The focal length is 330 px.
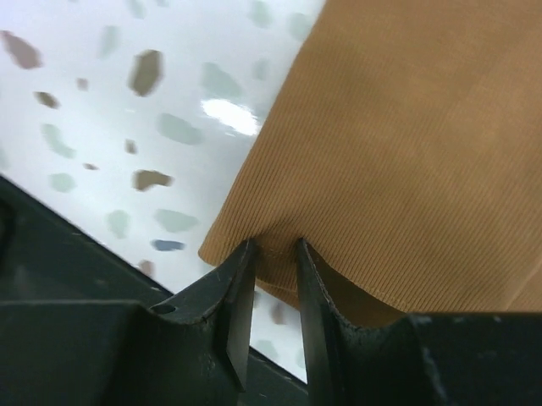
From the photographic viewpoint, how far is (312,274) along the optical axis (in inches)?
3.99

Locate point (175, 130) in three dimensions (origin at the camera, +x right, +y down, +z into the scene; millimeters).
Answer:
(-45, -34, 147)

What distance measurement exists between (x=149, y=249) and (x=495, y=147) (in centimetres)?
16.1

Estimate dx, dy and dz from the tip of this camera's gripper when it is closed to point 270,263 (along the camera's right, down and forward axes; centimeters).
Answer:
(-0.2, 0.8, 0.6)

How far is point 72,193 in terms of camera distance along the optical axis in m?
0.167

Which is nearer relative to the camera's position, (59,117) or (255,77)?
(255,77)

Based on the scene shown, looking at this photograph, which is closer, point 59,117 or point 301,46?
point 301,46

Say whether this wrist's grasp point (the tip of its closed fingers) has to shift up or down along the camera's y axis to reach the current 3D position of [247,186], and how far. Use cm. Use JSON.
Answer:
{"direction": "up", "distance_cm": 2.7}

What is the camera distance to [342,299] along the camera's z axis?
8.1 centimetres

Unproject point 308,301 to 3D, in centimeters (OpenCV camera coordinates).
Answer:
(0.9, 2.8, 10.1)

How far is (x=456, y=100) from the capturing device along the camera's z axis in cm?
12.5

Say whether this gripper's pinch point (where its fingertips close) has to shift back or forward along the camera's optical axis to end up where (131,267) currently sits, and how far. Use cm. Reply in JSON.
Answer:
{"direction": "forward", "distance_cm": 2.6}

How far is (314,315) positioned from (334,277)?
0.053ft

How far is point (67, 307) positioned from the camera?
3.4 cm

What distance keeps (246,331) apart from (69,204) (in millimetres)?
118

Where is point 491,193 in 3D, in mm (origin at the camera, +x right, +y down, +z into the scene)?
(84, -6, 129)

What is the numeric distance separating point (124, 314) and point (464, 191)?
133 millimetres

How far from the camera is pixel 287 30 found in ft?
0.415

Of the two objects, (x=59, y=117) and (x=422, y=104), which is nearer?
(x=422, y=104)

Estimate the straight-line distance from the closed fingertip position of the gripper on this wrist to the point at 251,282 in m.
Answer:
0.019

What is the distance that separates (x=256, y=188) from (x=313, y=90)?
46 millimetres

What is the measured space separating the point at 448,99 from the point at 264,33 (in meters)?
0.075

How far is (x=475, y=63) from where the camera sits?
0.395ft

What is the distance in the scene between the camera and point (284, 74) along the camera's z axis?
0.434 feet

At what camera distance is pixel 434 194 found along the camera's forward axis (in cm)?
13.3
